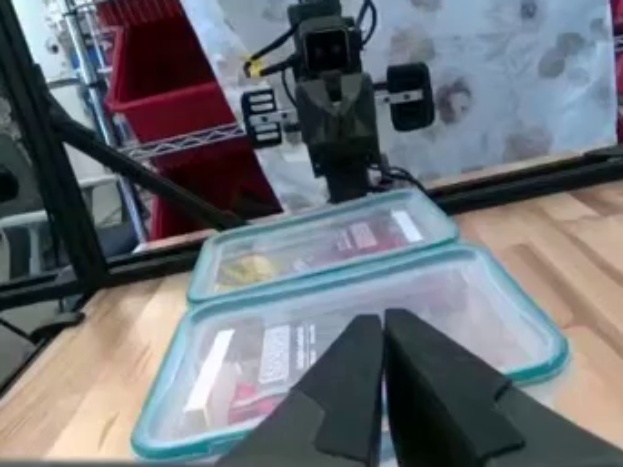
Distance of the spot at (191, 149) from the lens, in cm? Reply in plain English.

The distance from the camera to the spot at (191, 149) is 128.9 centimeters.

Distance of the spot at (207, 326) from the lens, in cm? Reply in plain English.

The distance from the camera to the spot at (207, 326) is 42.7 centimeters.

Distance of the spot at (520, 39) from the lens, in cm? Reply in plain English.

The distance from the camera to the spot at (520, 39) is 120.1 centimeters.

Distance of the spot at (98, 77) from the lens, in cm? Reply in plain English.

The distance from the camera to the spot at (98, 77) is 133.5 centimeters.

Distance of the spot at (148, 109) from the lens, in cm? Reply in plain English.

The distance from the camera to the spot at (148, 109) is 124.2 centimeters.

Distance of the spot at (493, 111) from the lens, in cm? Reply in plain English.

The distance from the camera to the spot at (493, 111) is 124.8 centimeters.

